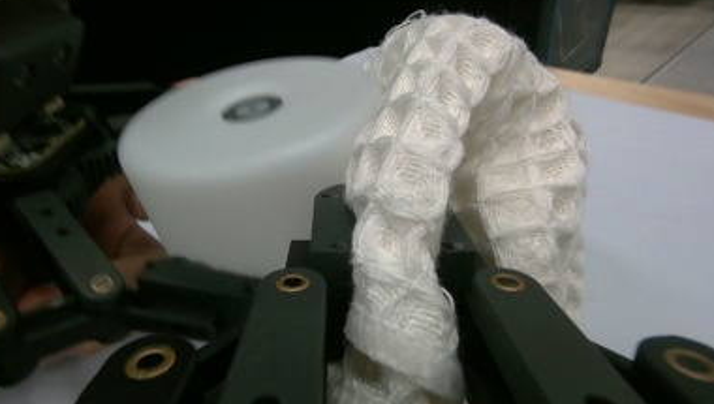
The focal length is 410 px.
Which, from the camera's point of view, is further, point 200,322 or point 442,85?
point 200,322

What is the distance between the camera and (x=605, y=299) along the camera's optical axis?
21.4 centimetres

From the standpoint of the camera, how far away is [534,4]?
4.258ft

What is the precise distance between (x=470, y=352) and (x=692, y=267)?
0.708 feet

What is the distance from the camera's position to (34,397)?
0.679ft

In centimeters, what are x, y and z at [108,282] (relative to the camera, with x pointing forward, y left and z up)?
(12.8, 8.0, -2.6)

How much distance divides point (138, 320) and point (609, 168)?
310 millimetres

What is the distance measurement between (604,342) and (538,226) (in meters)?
0.13

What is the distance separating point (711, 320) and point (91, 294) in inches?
10.30

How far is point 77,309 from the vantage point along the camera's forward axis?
12.8 cm

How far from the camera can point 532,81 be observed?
0.10m

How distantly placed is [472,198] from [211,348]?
0.08m

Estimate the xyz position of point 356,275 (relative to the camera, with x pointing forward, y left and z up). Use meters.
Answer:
(0.073, 0.000, -0.013)

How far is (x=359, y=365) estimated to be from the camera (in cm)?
7.0

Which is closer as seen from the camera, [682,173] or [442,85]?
[442,85]

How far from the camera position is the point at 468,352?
0.248ft

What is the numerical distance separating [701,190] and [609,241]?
83mm

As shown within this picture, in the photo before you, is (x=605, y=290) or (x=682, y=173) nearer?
(x=605, y=290)

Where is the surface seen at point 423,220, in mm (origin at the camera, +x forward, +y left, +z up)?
(73, -12, -3)

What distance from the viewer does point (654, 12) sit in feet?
8.24

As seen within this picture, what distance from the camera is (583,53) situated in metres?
1.69

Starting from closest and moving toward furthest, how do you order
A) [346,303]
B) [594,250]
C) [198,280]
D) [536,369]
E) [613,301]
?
1. [536,369]
2. [346,303]
3. [198,280]
4. [613,301]
5. [594,250]

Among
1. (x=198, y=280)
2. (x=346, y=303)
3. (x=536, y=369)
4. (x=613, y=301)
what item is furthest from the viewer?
(x=613, y=301)
